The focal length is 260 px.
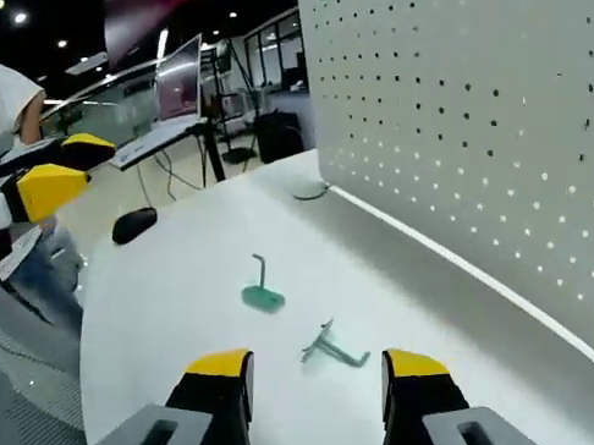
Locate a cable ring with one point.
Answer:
(311, 191)

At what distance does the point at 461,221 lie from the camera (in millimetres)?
213

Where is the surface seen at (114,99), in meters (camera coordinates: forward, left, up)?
(4.216, 4.135, 2.763)

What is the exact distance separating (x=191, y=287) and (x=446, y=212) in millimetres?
286

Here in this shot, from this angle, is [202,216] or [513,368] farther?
[202,216]

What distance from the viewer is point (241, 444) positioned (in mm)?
60

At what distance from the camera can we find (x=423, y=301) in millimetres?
207

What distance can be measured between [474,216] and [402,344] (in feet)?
0.434

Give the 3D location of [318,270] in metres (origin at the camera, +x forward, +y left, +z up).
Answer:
(0.265, -0.022, -0.050)

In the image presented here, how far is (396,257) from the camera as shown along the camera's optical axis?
26.2 centimetres

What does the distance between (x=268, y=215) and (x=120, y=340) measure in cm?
26.1

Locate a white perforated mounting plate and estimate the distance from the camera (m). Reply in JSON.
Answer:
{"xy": [509, 114], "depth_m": 0.131}

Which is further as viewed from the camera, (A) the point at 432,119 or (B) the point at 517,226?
(A) the point at 432,119

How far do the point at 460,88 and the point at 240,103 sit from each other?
503.3cm

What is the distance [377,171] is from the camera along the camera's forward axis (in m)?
0.299

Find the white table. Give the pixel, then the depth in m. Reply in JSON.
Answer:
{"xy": [179, 297], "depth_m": 0.259}

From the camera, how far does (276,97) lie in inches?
99.98

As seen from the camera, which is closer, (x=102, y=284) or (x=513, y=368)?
(x=513, y=368)

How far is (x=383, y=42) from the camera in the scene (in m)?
0.202

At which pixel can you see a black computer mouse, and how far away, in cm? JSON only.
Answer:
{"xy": [135, 224], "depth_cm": 38.7}

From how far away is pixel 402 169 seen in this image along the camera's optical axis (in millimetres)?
260
